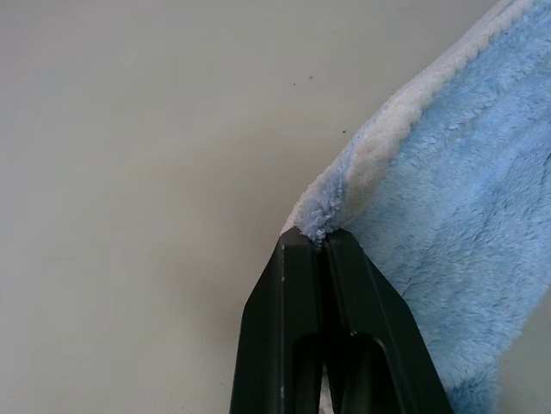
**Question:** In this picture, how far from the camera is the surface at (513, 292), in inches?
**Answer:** 3.6

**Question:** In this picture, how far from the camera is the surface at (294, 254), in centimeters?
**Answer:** 7.3

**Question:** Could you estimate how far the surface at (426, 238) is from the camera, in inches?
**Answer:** 3.9

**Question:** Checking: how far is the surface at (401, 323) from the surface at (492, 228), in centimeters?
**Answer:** 5.7

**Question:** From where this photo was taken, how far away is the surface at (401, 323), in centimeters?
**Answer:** 6.2

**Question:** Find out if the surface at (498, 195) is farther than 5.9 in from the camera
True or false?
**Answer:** false

